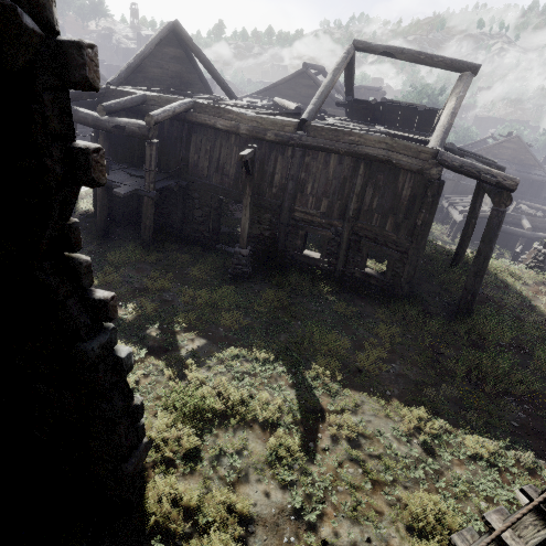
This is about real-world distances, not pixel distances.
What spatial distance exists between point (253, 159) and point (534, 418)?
410 inches

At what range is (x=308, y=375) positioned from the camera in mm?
9132

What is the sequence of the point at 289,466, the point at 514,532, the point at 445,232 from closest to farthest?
the point at 514,532 < the point at 289,466 < the point at 445,232

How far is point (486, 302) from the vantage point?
14.1 metres

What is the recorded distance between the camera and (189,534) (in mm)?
5400

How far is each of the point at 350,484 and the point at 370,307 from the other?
696 centimetres

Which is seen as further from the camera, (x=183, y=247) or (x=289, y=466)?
(x=183, y=247)

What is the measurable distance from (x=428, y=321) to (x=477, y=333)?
1.52 meters

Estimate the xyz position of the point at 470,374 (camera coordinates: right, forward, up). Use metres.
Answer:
(5.35, 9.88, -2.76)

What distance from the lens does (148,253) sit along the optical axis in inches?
562

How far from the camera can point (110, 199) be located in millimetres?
16792

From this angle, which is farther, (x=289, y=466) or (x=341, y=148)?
(x=341, y=148)

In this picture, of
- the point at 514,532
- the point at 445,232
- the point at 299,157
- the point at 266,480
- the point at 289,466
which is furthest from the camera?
the point at 445,232

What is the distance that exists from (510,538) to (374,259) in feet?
42.3

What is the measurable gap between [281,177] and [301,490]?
10293mm

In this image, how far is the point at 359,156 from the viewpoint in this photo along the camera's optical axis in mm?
12139

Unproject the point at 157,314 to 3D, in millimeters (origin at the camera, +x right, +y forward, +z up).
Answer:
(-3547, 10579, -1270)

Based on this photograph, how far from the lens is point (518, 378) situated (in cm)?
984

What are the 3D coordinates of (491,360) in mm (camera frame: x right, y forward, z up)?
(6138, 10283, -2456)

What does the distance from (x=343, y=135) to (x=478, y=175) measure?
14.3ft

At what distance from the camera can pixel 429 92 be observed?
51545mm

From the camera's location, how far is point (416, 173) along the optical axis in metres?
11.7

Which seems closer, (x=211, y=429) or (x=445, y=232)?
(x=211, y=429)
